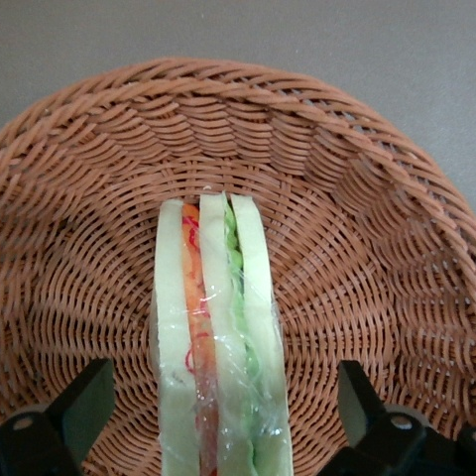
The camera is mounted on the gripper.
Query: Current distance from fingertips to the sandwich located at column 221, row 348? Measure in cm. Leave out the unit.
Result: 1.4
